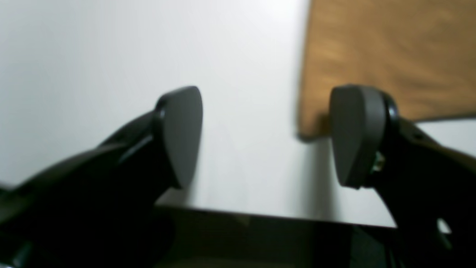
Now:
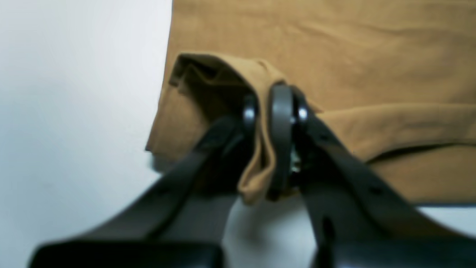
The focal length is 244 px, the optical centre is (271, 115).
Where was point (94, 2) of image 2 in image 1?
out of view
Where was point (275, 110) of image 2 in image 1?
moved
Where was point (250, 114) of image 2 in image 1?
moved
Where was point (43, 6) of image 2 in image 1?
out of view
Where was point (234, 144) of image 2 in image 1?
on the gripper
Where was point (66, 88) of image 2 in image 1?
out of view
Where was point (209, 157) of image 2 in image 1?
on the gripper
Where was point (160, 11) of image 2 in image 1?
out of view
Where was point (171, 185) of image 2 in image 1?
on the gripper
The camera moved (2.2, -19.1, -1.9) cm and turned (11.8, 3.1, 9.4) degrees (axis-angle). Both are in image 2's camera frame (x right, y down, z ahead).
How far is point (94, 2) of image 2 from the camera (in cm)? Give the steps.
In image 1: out of view, so can't triangulate
Estimated depth ≈ 19.9 cm
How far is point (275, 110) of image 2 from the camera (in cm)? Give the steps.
In image 1: it moved, so can't triangulate
Estimated depth ≈ 9.9 cm
